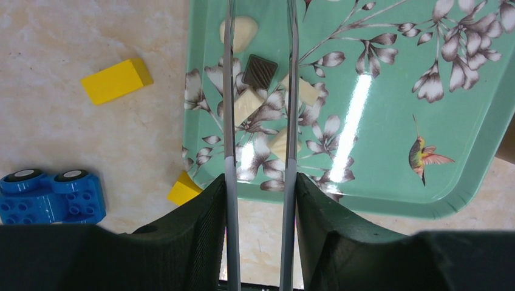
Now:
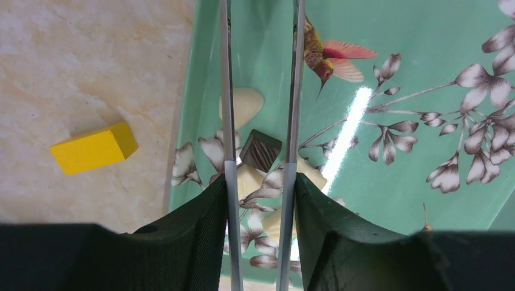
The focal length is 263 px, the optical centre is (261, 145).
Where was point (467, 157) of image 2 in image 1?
[446, 65]
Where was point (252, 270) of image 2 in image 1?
[263, 193]
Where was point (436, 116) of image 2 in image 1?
[411, 26]
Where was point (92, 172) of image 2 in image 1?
[115, 110]
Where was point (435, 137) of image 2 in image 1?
[414, 47]
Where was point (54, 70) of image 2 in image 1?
[80, 17]
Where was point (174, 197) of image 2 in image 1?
[187, 122]
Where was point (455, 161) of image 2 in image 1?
[435, 69]
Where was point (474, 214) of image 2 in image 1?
[462, 122]
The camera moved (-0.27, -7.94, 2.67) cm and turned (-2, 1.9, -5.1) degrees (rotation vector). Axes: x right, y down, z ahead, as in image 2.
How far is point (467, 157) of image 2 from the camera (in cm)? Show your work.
Same point in image 1: (446, 65)
Lens distortion: small
Corrected for the turn = (446, 65) rotated by (2, -1.9, 5.1) degrees = (442, 73)
Parallax in y = 73 - 157 = -84 px
Pixels from centre = 73 - 145 = -72 px
Depth = (focal length × move down - pixels from centre × move ahead) / parallax = (263 × (-7.94) - (-72) × 2.67) / (-84) = (-2088.22 - (-192.24)) / (-84) = -1895.98 / (-84) = 22.6 cm
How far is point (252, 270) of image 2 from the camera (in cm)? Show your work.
Same point in image 1: (263, 193)
Lens distortion: small
Corrected for the turn = (263, 193) rotated by (2, -1.9, 5.1) degrees = (250, 183)
Parallax in y = 183 - 270 = -87 px
Pixels from centre = 183 - 145 = 38 px
Depth = (focal length × move down - pixels from centre × move ahead) / parallax = (263 × (-7.94) - 38 × 2.67) / (-87) = (-2088.22 - 101.46) / (-87) = -2189.68 / (-87) = 25.2 cm
